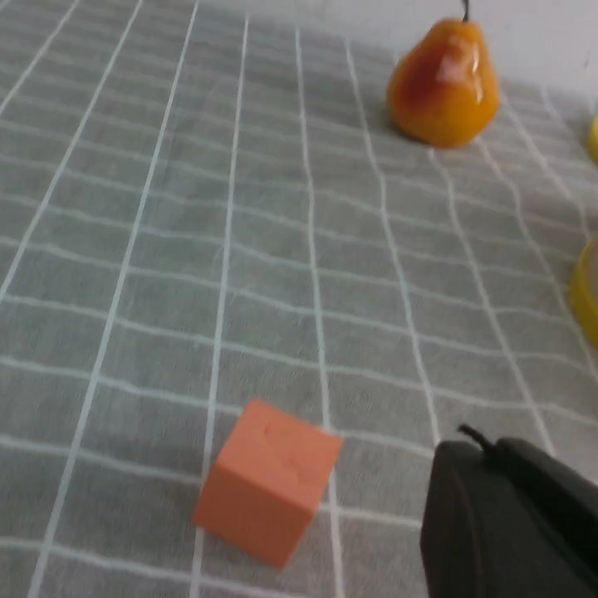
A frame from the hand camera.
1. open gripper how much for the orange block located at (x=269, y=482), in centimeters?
3.5 centimeters
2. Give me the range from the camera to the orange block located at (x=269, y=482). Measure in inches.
Maybe 9.5 inches.
